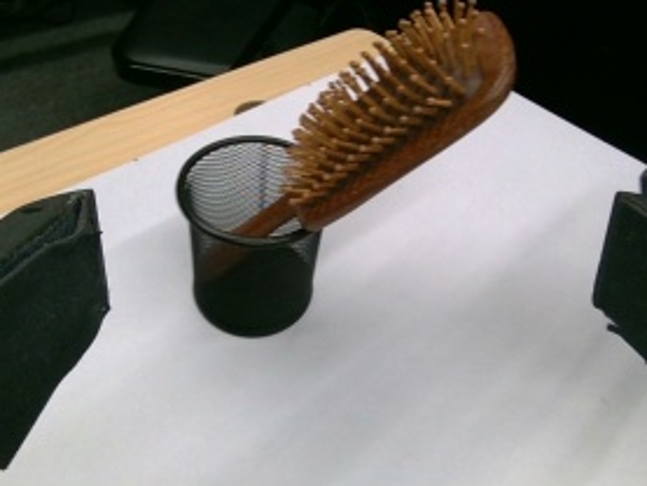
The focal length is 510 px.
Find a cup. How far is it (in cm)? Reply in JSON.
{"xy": [248, 246], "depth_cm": 26.1}
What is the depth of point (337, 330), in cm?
34.4
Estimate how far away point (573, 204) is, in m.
0.459
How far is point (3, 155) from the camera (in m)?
0.448
